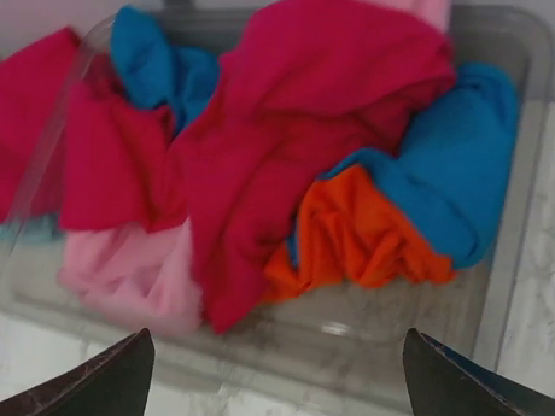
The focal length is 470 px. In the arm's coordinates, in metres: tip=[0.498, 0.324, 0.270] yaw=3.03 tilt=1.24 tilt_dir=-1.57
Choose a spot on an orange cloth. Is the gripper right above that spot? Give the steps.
Orange cloth: at (355, 236)
Going straight down, the gripper lands at: (376, 408)
Error right in the picture ≈ 0.003 m
Error up in the picture ≈ 0.110 m
Picture right, in the arm's axes = (cos(yaw), sin(yaw)) = (cos(3.03), sin(3.03)) = (-0.994, 0.111)
Picture up, in the arm's axes = (-sin(yaw), cos(yaw)) = (-0.111, -0.994)
Move = error right × picture right + error up × picture up = 0.003 × (-0.994, 0.111) + 0.110 × (-0.111, -0.994) = (-0.015, -0.109) m
Goal = tip + move = (0.498, 0.324) + (-0.015, -0.109) = (0.483, 0.215) m
Distance to move = √((-0.015)² + (-0.109)²) = 0.110 m
Lined up (within 0.02 m)? 0.110 ≥ 0.02, so no
